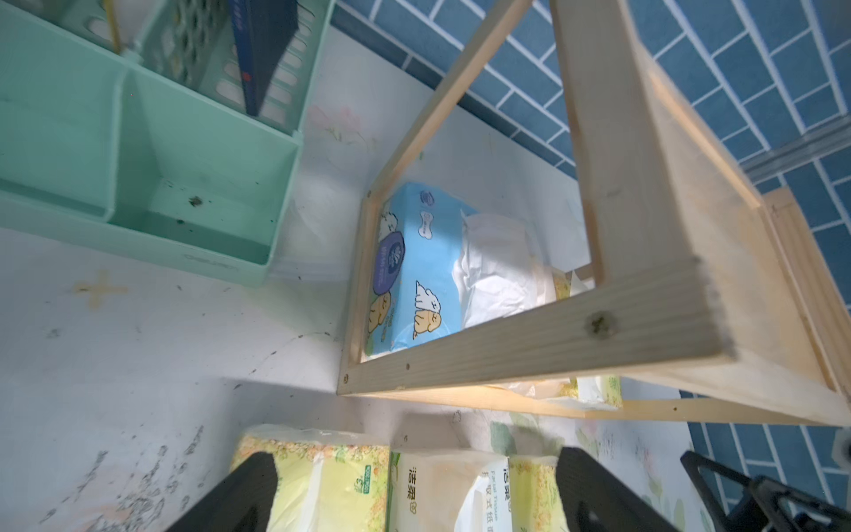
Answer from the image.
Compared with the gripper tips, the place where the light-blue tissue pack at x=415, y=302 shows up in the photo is higher.
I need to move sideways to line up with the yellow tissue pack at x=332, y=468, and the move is 2.1 inches to the left.
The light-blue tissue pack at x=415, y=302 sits 4.8 inches from the gripper's fingertips.
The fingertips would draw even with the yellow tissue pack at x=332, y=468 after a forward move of 2.2 inches.
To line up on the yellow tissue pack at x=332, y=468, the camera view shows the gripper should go down.
